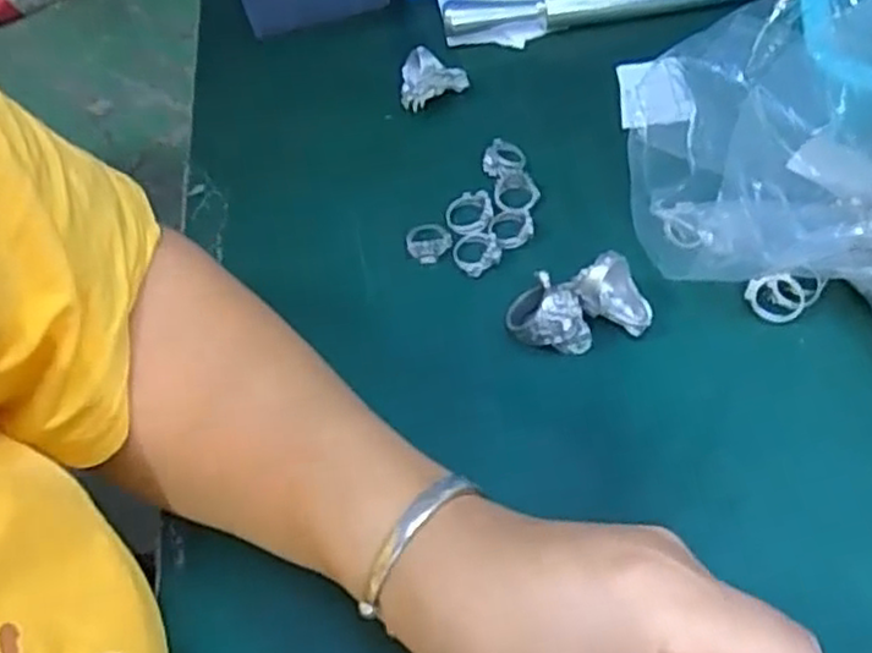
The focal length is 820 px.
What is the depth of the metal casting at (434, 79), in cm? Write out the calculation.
Endpoints: (400, 79), (469, 80)
True size ≈ 3.8 cm
Size in pixels = √((469 - 400)² + (80 - 79)²) = 69 px
Distance = focal length × true size / size in pixels = 820 × 3.8 / 69 = 45.2 cm
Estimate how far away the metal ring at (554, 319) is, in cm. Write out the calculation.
Endpoints: (505, 325), (589, 325)
True size ≈ 3.6 cm
Size in pixels = 589 - 505 = 84 px
Distance = focal length × true size / size in pixels = 820 × 3.6 / 84 = 35.1 cm
